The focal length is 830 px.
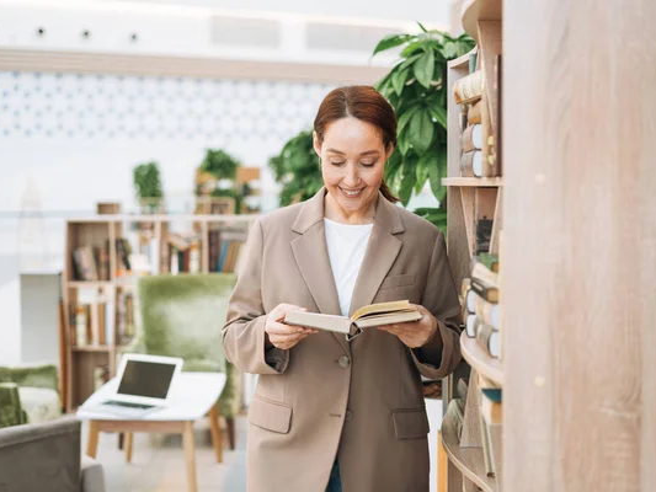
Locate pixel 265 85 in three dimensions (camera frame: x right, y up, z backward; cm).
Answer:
(-87, 223, -1146)

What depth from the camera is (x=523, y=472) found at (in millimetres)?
1476

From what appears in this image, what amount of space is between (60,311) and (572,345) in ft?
17.6

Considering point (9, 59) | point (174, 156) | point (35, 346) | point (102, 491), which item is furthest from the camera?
point (174, 156)

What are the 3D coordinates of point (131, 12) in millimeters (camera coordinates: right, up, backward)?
(-2157, 2555, -9044)

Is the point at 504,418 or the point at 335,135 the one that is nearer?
the point at 504,418

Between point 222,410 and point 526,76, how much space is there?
4.28 m

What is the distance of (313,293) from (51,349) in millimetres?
4644

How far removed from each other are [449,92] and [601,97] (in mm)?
1104

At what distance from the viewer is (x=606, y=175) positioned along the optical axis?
1.43 m

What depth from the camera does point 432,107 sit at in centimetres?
313

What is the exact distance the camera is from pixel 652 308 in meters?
1.44

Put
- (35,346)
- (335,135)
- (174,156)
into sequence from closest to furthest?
(335,135), (35,346), (174,156)

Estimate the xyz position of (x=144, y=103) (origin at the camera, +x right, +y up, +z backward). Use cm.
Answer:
(-242, 188, -1091)

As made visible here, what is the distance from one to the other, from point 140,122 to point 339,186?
9367mm

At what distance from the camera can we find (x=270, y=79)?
1017 centimetres

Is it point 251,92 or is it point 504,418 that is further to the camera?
point 251,92

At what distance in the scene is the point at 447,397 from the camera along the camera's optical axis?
106 inches

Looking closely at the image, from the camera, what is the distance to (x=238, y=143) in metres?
11.5

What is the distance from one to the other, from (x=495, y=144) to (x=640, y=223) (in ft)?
1.25

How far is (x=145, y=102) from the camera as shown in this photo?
35.8 feet

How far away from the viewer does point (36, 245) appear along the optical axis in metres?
10.2

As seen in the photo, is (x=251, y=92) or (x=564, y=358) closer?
(x=564, y=358)
